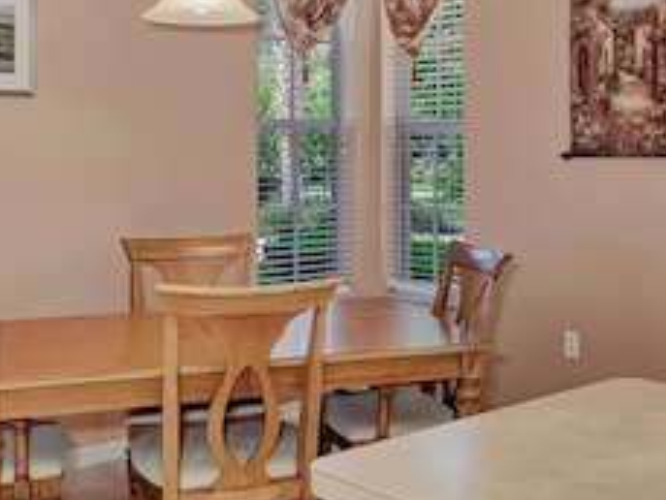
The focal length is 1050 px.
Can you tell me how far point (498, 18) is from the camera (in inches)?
189

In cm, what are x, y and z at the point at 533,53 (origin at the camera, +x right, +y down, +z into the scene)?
(92, -90, 466)

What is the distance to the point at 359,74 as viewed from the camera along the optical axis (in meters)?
5.50

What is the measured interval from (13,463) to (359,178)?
8.73 ft

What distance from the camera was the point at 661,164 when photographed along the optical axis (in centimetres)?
418

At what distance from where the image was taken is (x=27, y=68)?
441 cm

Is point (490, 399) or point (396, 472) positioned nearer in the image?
point (396, 472)

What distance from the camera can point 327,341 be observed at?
3.38 metres

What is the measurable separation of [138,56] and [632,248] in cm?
230

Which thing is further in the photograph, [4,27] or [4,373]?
[4,27]

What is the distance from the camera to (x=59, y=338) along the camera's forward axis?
3.49 meters

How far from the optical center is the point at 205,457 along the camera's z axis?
3185 millimetres

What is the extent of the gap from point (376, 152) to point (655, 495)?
4.18m

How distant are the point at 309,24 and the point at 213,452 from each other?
8.69ft

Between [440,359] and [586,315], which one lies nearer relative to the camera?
[440,359]

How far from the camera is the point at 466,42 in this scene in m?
4.99

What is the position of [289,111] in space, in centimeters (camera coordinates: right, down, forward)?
(-21, -70, 529)

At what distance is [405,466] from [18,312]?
10.4 ft

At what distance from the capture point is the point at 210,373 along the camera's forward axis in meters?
3.04

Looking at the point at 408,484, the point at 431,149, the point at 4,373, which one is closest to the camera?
the point at 408,484

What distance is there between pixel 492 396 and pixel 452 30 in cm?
180

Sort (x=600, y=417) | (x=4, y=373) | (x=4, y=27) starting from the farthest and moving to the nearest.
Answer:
(x=4, y=27)
(x=4, y=373)
(x=600, y=417)

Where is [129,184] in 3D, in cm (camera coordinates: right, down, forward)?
(-87, -30, 472)
